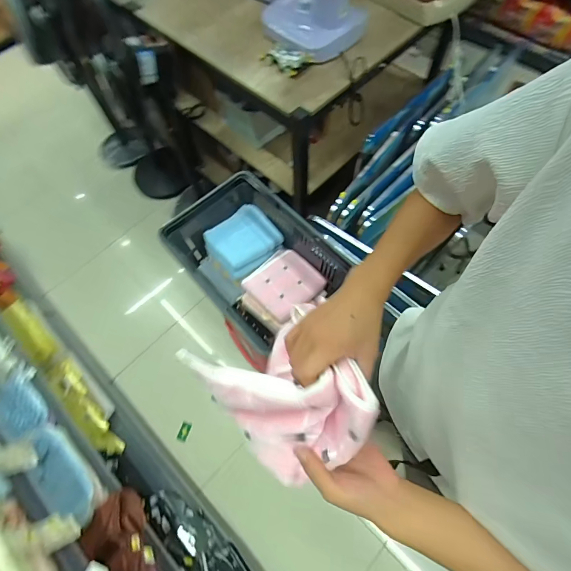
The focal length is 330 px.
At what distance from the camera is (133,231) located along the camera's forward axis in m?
2.060

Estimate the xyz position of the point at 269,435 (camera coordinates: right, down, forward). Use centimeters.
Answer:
(-1.8, 16.7, 37.0)

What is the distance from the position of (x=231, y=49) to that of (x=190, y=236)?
0.664 m

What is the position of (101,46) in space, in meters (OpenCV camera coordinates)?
(-0.551, -0.715, 0.989)

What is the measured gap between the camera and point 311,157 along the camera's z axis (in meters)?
1.381

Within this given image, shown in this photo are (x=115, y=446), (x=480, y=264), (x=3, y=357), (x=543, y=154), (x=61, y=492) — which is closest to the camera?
(x=543, y=154)

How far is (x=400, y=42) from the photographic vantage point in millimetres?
1004

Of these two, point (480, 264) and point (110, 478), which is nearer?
point (480, 264)

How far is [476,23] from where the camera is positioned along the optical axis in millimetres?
1837

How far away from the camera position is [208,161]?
1.758 m

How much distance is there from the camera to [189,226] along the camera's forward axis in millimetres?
1012

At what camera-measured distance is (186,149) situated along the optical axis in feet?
5.400

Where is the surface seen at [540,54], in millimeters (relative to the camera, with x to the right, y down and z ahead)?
(1477, -1339, 1917)

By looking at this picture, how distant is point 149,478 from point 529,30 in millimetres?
3050

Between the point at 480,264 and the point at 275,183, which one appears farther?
the point at 275,183

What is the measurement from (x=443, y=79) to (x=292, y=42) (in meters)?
0.655

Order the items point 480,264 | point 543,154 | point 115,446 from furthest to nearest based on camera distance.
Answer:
point 115,446 > point 480,264 > point 543,154

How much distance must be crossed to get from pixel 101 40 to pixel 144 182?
99.0 cm

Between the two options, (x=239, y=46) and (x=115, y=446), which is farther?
(x=115, y=446)

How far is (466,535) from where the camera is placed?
341 millimetres

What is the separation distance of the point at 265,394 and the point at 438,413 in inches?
7.91

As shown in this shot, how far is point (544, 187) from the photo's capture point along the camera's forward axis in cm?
23.1

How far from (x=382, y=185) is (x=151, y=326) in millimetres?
1624
